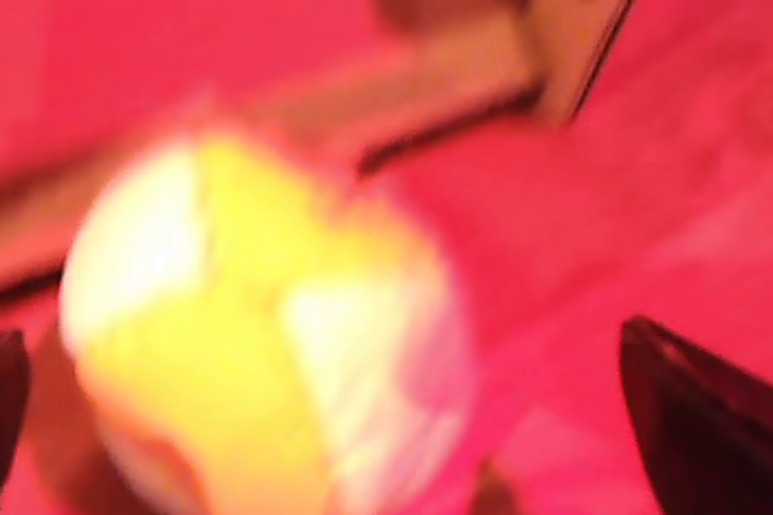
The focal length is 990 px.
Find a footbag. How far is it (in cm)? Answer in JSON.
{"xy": [265, 346], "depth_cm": 11.3}
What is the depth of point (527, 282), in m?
0.181
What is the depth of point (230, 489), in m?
0.113
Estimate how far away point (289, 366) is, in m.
0.113
